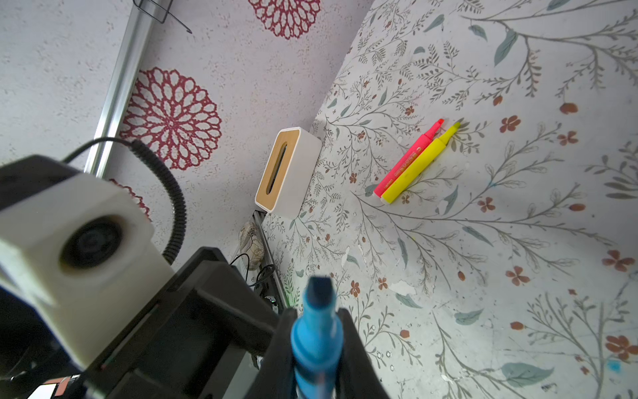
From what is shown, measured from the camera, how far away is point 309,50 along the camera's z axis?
0.551 metres

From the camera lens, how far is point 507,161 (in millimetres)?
213

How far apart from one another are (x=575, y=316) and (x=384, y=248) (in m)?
0.164

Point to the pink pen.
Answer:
(407,159)

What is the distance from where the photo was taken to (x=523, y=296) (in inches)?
7.04

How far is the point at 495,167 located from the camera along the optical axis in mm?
220

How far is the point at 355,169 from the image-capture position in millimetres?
380

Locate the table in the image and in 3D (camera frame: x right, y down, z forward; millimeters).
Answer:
(483, 277), at (151, 71, 202)

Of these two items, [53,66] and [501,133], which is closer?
[501,133]

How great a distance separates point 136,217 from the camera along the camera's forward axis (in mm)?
86

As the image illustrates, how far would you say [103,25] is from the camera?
0.397m

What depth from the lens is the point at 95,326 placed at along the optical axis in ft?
0.323

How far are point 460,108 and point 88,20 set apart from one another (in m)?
0.613

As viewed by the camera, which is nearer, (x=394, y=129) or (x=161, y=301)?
(x=161, y=301)

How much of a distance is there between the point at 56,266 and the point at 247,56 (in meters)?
0.543

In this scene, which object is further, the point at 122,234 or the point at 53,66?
the point at 53,66

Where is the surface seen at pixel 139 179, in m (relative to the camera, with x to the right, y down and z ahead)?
(-0.415, -0.032, 0.521)

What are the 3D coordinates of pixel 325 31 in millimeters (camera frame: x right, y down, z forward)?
(22, -374, 548)

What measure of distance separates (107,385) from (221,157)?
0.535 metres
